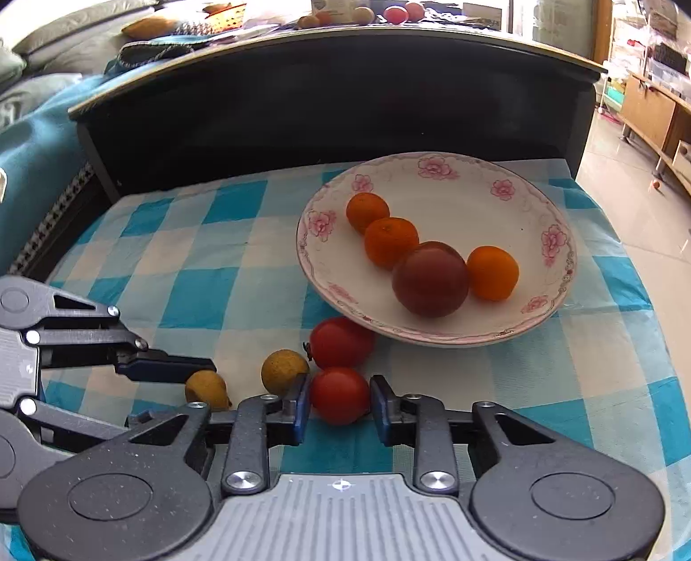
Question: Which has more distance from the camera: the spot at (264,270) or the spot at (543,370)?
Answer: The spot at (264,270).

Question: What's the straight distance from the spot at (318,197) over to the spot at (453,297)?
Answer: Roughly 12.1cm.

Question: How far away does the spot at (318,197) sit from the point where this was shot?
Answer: Roughly 23.1cm.

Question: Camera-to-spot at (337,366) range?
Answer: Roughly 16.2cm.

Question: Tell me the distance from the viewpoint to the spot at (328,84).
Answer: Roughly 25.8cm.

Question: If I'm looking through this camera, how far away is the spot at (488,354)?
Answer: Roughly 17.0cm.

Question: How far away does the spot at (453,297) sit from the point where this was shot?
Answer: Roughly 16.3cm.

